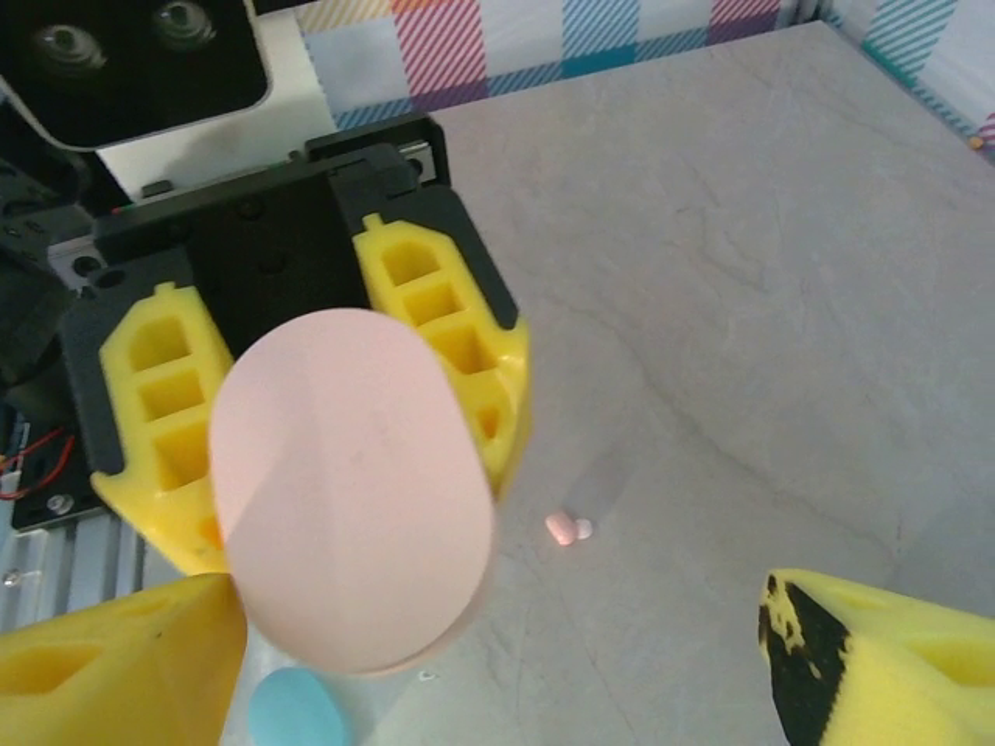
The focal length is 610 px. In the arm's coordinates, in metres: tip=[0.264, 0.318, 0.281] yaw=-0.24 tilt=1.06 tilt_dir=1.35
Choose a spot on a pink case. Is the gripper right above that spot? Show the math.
Pink case: at (352, 484)
Going straight down, the gripper lands at: (500, 605)
Gap right in the picture ≈ -0.021 m
Gap up in the picture ≈ 0.013 m
Picture right, in the arm's axes = (cos(yaw), sin(yaw)) = (cos(-0.24), sin(-0.24)) = (0.971, -0.238)
Picture up, in the arm's axes = (-sin(yaw), cos(yaw)) = (0.238, 0.971)
Move = gap right × picture right + gap up × picture up = -0.021 × (0.971, -0.238) + 0.013 × (0.238, 0.971) = (-0.017, 0.018) m
Target = tip + move = (0.264, 0.318) + (-0.017, 0.018) = (0.247, 0.336) m
Distance to move = √((-0.017)² + 0.018²) = 0.025 m
Lined up (within 0.02 m)? 0.025 ≥ 0.02, so no
